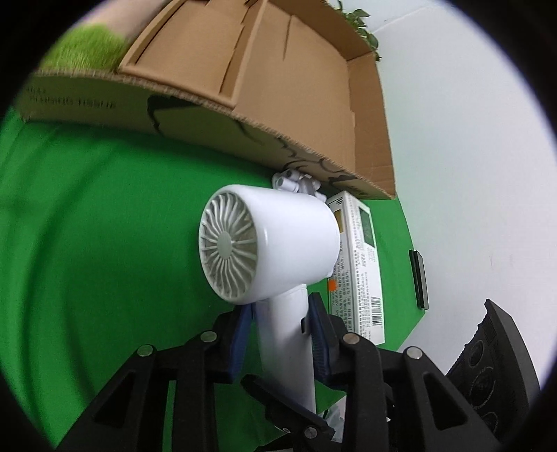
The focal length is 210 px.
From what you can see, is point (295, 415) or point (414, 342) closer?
point (295, 415)

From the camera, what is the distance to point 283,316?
0.100 meters

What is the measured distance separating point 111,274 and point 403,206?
736mm

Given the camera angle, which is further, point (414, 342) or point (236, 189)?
point (414, 342)

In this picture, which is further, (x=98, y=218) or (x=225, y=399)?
(x=225, y=399)

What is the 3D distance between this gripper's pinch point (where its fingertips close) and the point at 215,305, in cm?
4.8

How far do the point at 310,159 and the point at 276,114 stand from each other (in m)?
0.086

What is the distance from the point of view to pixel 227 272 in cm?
9.7

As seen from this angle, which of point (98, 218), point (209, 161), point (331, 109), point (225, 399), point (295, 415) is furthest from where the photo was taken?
point (331, 109)

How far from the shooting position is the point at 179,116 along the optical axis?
112mm

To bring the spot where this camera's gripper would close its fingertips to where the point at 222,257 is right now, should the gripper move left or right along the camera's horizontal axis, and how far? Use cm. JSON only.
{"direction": "left", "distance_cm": 2.8}

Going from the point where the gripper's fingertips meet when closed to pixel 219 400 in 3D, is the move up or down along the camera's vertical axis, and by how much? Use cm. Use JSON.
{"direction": "down", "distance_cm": 8.7}

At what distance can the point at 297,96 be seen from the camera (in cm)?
23.8

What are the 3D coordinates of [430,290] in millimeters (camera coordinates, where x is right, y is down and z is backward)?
(453, 156, -509)

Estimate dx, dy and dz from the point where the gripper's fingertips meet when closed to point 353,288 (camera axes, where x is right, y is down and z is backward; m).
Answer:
(0.075, 0.016, -0.073)

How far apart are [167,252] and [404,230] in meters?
0.609

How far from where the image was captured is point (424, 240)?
54.6cm

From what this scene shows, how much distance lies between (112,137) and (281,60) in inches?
9.40

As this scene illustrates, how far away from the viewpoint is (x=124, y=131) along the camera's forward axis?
0.118 m

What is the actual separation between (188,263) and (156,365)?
0.083m

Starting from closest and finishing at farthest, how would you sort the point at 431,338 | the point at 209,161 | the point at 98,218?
the point at 98,218 → the point at 209,161 → the point at 431,338

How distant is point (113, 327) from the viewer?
88 mm

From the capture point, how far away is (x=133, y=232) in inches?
4.47

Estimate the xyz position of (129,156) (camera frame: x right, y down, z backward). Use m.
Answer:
(-0.112, -0.061, -0.119)

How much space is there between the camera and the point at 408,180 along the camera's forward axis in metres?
0.601

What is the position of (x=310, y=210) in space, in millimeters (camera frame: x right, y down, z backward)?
(15, -14, -106)

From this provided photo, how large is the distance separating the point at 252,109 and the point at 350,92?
274 mm
